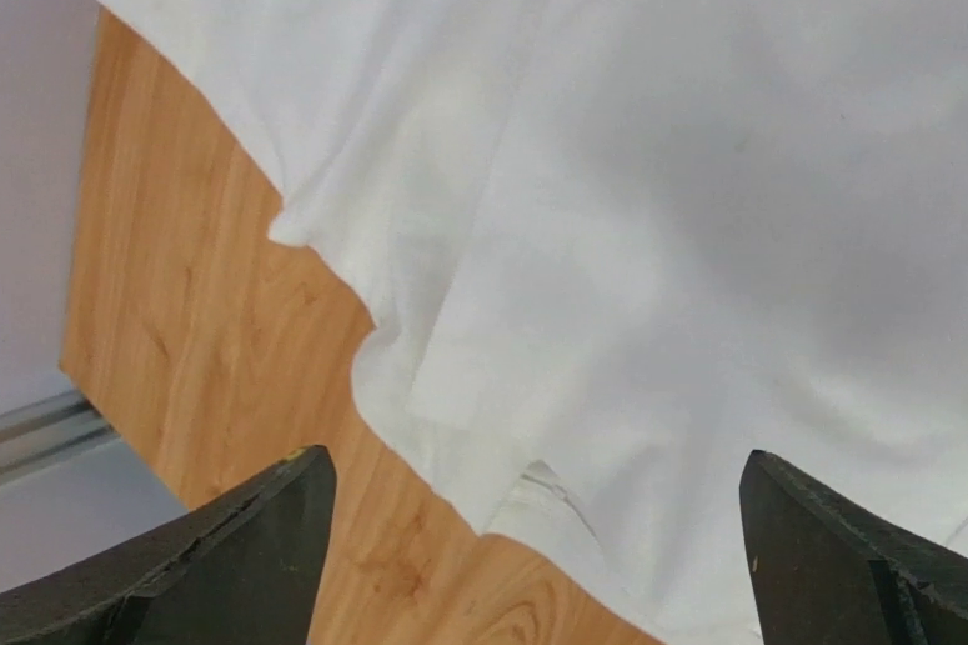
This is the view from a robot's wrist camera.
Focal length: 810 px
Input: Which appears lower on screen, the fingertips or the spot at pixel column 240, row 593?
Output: the spot at pixel column 240, row 593
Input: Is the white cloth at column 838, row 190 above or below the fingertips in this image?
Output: above
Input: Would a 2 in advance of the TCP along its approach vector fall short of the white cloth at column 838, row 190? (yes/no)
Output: yes
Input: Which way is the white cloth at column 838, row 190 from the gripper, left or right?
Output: right
